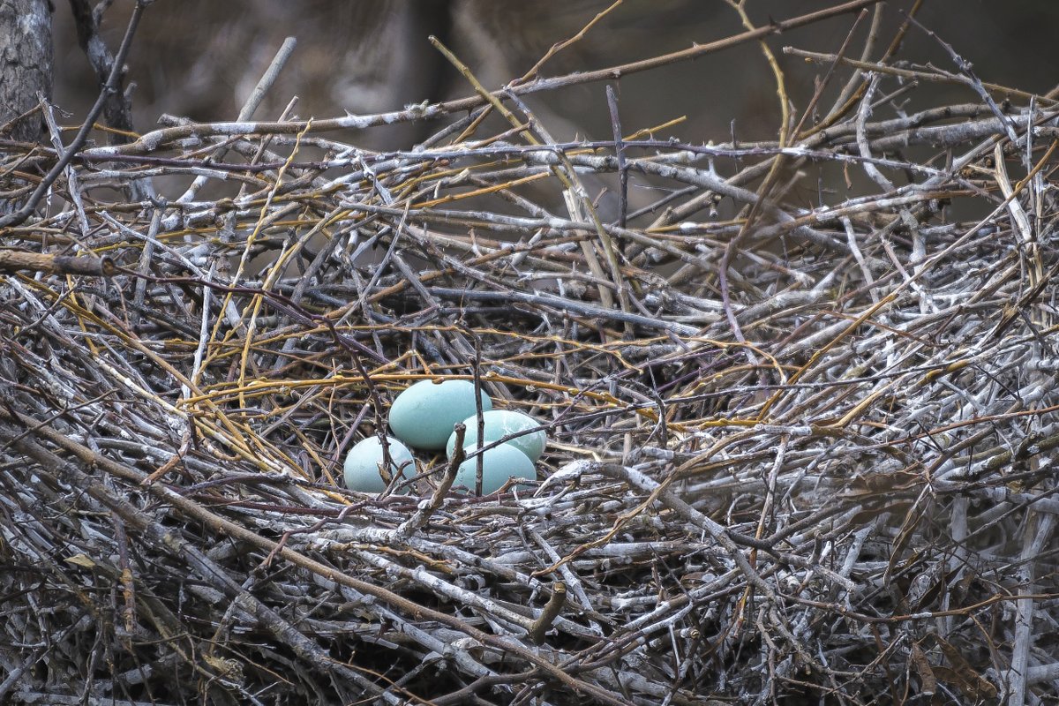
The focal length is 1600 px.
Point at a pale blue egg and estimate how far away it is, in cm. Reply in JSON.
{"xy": [433, 412], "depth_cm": 99.1}
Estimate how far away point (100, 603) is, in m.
0.766
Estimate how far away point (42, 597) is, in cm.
78.2
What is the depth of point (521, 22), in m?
0.540
